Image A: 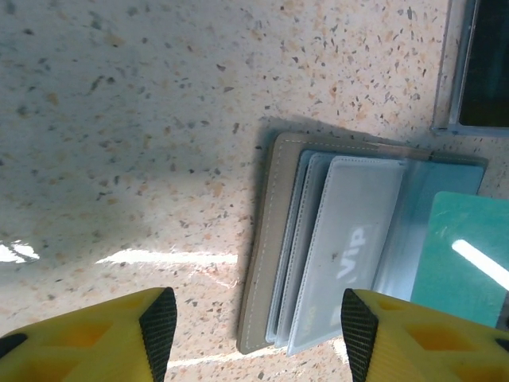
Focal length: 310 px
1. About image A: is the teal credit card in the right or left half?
right
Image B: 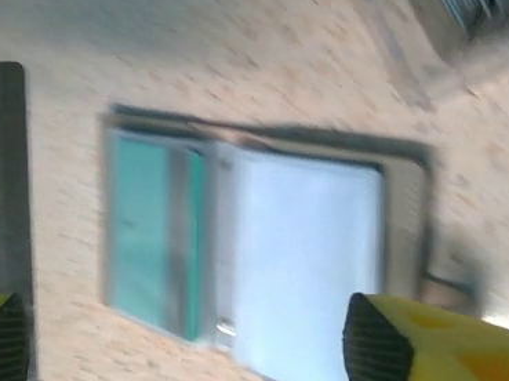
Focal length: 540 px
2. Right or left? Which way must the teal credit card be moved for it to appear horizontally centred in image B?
right
